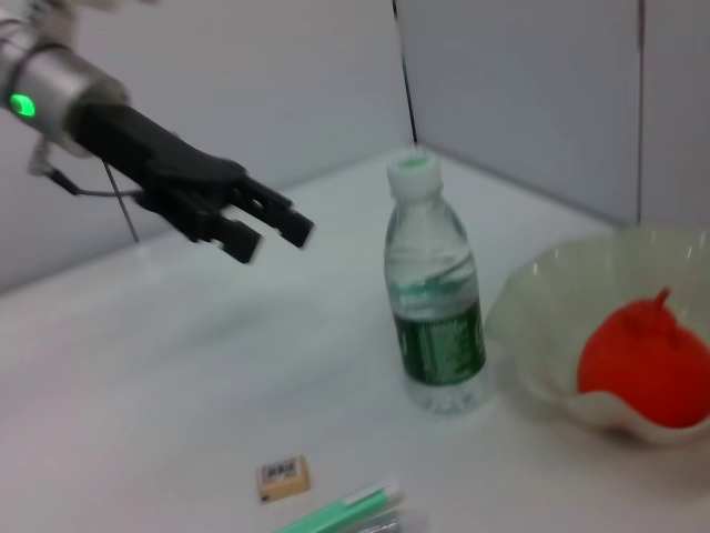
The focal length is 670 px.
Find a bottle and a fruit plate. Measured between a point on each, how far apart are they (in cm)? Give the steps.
Bottle: at (429, 265), depth ≈ 42.0 cm
Fruit plate: at (546, 313), depth ≈ 50.4 cm
Gap across the image ≈ 10.2 cm
Depth gap = 50.4 − 42.0 = 8.4 cm
Straight-line distance = √(gap across the image² + depth gap²) = √(10.2² + 8.4²) = 13.2 cm
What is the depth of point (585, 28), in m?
0.59
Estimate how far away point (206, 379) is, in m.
0.56
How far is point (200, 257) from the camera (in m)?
0.77
